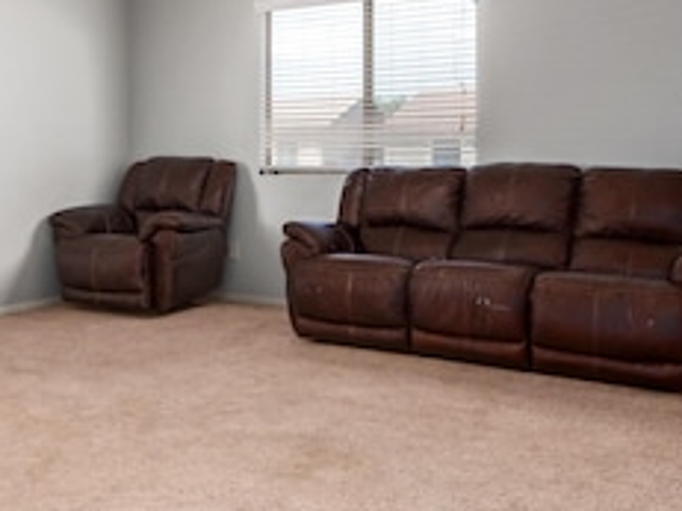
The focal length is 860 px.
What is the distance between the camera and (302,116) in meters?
5.75

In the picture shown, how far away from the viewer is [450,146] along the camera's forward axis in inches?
211

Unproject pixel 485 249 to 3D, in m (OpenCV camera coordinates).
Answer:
(0.75, -0.05, 4.88)

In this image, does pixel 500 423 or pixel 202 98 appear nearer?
pixel 500 423

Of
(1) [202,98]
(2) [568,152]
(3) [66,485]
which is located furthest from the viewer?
(1) [202,98]

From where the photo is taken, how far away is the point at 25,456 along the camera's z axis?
2794 mm

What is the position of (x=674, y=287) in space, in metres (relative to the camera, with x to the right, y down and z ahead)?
(1.37, 0.11, 3.94)

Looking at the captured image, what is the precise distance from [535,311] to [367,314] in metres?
0.84

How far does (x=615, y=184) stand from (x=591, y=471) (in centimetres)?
207

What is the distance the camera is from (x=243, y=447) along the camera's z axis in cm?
300

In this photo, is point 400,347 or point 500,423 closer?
point 500,423

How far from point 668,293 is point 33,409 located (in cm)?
268

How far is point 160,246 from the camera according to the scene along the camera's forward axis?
5.24 meters

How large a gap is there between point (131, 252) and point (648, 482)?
3308 mm

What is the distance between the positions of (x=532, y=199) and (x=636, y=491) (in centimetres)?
221

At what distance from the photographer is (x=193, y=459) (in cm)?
285

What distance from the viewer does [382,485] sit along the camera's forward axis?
2727mm

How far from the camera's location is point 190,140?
6.13 meters

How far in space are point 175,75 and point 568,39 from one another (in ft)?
8.94

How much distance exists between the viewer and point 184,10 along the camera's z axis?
605cm

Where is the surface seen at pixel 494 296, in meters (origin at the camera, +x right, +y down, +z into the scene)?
(0.68, 0.17, 4.22)

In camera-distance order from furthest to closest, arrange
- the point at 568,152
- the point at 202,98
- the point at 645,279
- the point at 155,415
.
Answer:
the point at 202,98 > the point at 568,152 > the point at 645,279 > the point at 155,415

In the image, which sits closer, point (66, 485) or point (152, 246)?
point (66, 485)
